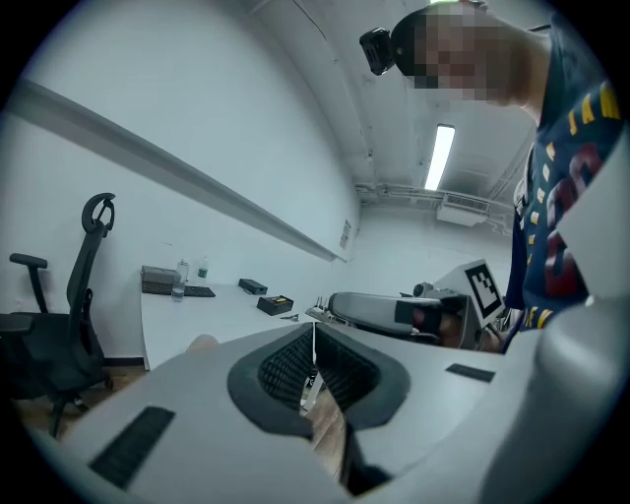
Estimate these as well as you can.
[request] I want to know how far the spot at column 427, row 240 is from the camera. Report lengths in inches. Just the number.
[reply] 110.7
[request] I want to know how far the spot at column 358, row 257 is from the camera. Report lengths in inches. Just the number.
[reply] 134.7
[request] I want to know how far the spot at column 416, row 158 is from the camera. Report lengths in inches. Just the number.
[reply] 77.6
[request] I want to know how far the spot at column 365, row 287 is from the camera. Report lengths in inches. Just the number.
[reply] 124.4
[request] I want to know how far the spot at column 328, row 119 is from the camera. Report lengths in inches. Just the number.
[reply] 66.1
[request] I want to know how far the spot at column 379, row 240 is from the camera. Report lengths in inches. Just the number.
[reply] 130.4
